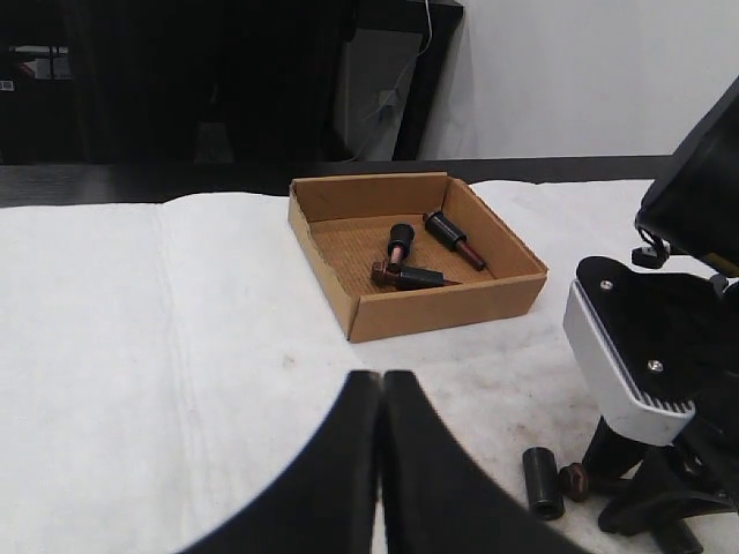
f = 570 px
Of pixel x=15, y=403 and pixel x=478, y=144, the more distant from the viewpoint is pixel x=478, y=144.
Of pixel x=132, y=398 and pixel x=422, y=137, the more distant from the viewpoint is pixel x=422, y=137.
Of pixel x=627, y=327 and pixel x=54, y=211, the more distant from the viewpoint is pixel x=54, y=211.
Measured from the camera, pixel x=644, y=297 is twenty-four centimetres away.
The straight-line distance between pixel x=132, y=398 and pixel x=54, y=211 is twenty centimetres.
